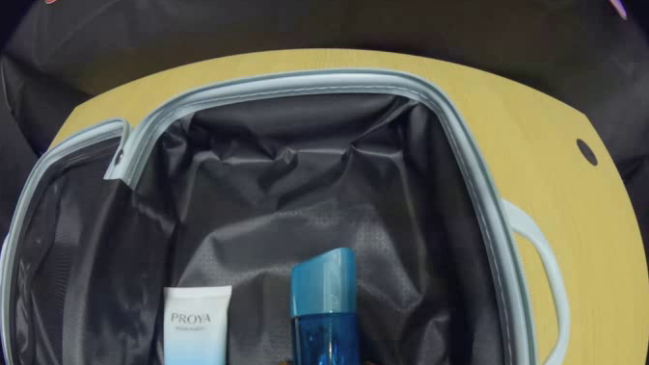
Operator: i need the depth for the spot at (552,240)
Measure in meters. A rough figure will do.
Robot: Approx. 0.25 meters.
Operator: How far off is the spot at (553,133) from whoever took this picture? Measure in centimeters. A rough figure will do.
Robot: Approx. 36 centimeters.
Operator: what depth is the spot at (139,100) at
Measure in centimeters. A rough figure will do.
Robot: Approx. 42 centimeters.
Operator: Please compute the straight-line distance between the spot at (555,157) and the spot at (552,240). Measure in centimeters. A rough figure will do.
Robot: Approx. 15 centimeters.
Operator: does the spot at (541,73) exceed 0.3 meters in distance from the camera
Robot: Yes.
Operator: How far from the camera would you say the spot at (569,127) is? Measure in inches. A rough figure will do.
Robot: Approx. 15 inches.
